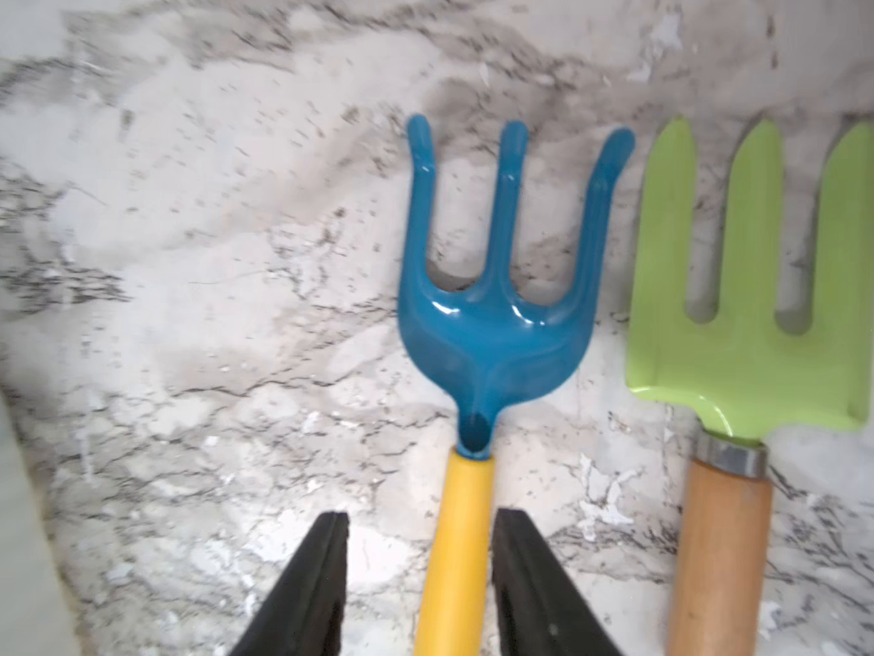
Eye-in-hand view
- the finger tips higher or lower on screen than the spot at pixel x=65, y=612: higher
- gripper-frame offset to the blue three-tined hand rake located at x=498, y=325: right by 3 centimetres, up by 1 centimetre and forward by 7 centimetres
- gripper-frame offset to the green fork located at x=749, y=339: right by 11 centimetres, up by 1 centimetre and forward by 6 centimetres
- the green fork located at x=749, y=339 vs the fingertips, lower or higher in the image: higher
